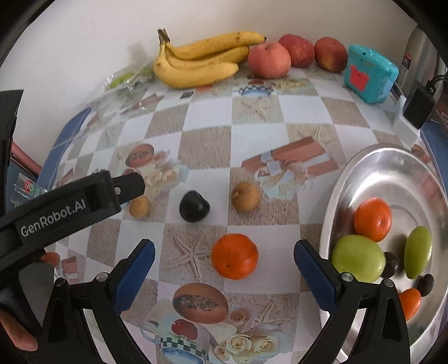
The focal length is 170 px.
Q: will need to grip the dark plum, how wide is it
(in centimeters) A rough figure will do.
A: 3 cm
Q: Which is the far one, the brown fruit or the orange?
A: The brown fruit
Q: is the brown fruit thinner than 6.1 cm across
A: Yes
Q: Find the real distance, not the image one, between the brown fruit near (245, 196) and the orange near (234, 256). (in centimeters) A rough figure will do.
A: 5 cm
